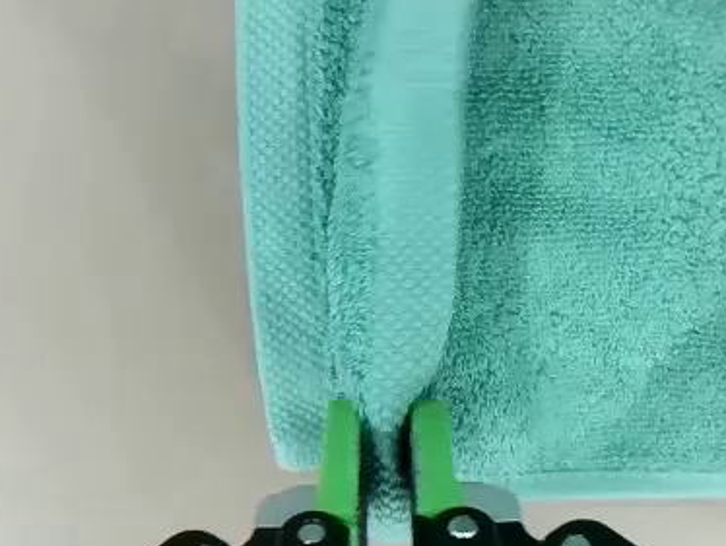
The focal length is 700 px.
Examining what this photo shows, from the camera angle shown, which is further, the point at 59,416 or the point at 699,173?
the point at 59,416

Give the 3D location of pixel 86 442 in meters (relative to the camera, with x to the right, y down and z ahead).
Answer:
(-0.083, 0.051, 0.197)

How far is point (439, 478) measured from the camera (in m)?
0.121

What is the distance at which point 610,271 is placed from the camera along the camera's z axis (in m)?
0.165

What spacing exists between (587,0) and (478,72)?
0.031m

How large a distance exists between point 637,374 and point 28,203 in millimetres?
167

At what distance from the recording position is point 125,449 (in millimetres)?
197

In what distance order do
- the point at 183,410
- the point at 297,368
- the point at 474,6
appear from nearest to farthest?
the point at 474,6
the point at 297,368
the point at 183,410

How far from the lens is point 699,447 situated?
179mm

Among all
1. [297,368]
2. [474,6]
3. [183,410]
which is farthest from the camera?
[183,410]

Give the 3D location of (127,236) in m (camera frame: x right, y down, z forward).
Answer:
(-0.062, -0.009, 0.177)

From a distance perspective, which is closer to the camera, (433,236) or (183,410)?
(433,236)

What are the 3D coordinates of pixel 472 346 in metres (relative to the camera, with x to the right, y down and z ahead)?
(0.027, 0.018, 0.171)

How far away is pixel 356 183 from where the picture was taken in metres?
0.144

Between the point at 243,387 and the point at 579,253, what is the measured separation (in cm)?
9.5

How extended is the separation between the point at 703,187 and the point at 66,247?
16.5 cm

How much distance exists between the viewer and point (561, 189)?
0.160 m

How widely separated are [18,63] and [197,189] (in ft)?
0.195

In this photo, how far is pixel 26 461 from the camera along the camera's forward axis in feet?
0.659

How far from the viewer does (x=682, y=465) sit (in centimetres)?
18.0

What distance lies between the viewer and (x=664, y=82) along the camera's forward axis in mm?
151

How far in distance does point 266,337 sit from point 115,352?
5.3 centimetres

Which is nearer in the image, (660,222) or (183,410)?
(660,222)
